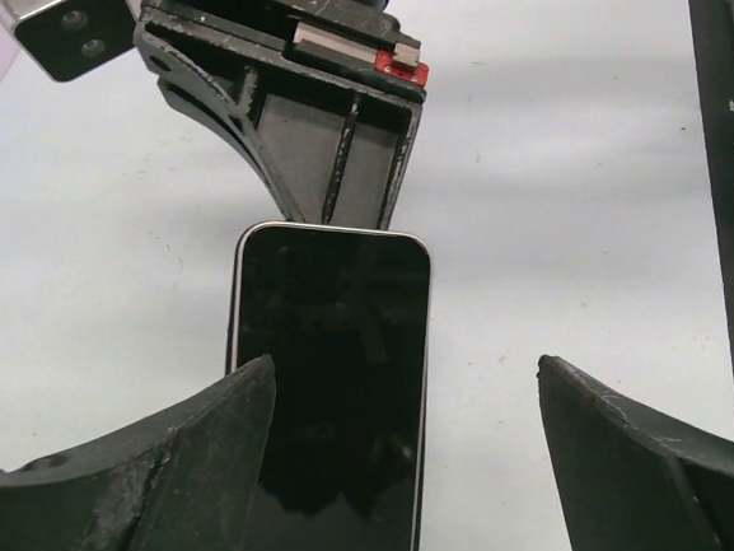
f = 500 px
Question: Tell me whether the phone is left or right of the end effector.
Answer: Left

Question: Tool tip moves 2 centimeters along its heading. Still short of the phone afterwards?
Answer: Yep

